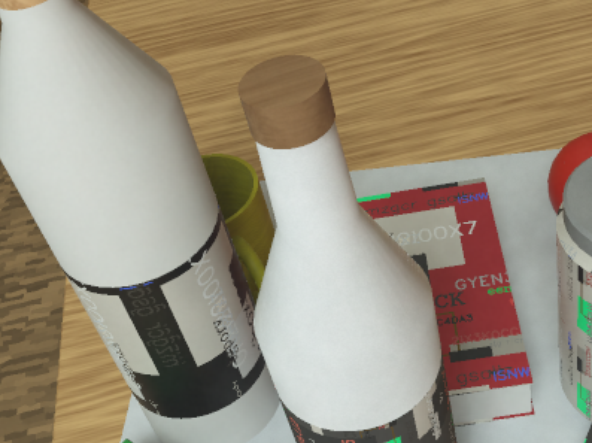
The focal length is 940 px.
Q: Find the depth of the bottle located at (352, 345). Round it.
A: Approximately 36 cm.
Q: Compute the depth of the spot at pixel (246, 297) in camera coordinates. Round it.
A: Approximately 54 cm.
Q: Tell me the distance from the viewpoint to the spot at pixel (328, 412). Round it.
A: Approximately 38 cm.
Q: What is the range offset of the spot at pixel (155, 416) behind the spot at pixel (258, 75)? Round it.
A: Approximately 24 cm.
